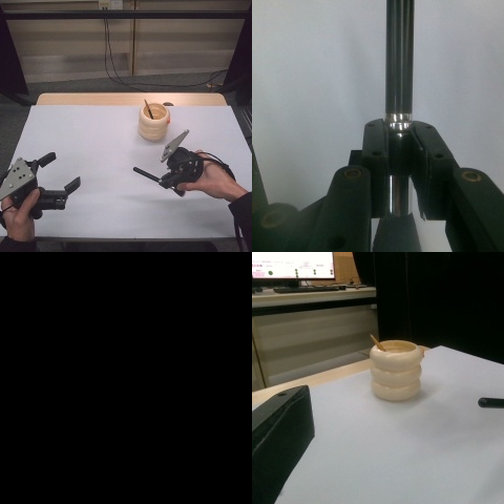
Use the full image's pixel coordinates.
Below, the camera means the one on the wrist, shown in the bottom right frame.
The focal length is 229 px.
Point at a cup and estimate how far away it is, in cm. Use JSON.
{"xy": [396, 369], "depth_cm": 41.7}
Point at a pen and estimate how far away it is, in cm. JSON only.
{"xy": [503, 404], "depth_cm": 26.3}
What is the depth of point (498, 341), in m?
1.06
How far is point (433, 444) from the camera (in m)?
0.34
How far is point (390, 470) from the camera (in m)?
0.30
